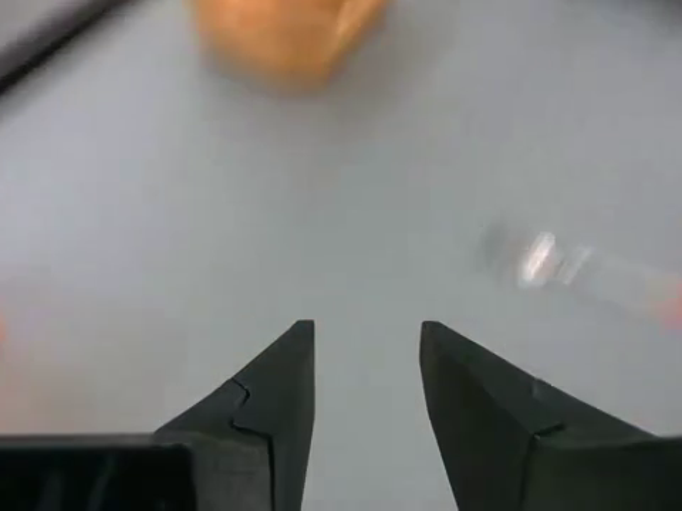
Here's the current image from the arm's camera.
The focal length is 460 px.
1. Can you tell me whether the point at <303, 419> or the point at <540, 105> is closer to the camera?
point at <303, 419>
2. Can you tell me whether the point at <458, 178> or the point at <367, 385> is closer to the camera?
point at <367, 385>
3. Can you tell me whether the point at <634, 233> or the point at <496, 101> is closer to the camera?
point at <634, 233>
